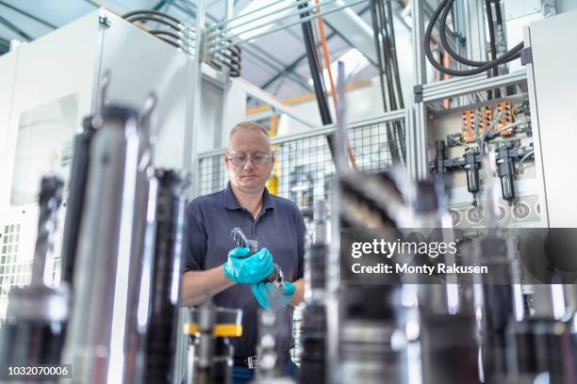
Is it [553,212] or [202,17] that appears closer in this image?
[553,212]

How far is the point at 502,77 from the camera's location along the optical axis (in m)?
1.54

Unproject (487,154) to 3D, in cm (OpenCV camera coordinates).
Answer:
(17, -3, 42)

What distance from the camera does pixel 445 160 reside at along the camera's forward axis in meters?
1.62

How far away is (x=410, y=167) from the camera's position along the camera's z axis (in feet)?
5.49

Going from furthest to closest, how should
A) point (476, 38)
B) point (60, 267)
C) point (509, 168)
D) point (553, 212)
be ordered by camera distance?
point (476, 38), point (509, 168), point (553, 212), point (60, 267)

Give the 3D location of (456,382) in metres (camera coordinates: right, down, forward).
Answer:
(0.12, 0.14, 0.36)

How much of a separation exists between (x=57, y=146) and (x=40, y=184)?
17 cm

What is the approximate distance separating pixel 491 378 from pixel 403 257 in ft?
0.39

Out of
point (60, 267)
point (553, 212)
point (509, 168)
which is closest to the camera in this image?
point (60, 267)

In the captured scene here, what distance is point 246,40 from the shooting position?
7.25 feet

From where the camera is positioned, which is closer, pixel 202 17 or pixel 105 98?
pixel 105 98

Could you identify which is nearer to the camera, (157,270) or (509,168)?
(157,270)

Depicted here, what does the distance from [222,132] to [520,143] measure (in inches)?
50.9

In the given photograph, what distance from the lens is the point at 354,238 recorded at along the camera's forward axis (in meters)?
0.42

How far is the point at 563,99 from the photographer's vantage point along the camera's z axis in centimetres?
125

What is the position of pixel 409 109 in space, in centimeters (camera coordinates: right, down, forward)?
(40, -28, 170)

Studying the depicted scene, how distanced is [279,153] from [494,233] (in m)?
1.78

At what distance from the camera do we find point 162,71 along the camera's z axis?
1.79 meters

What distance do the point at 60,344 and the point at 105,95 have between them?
0.18 meters

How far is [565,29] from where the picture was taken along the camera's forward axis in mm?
1273

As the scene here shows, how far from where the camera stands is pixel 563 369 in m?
0.40

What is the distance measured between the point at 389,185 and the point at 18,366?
0.98 ft
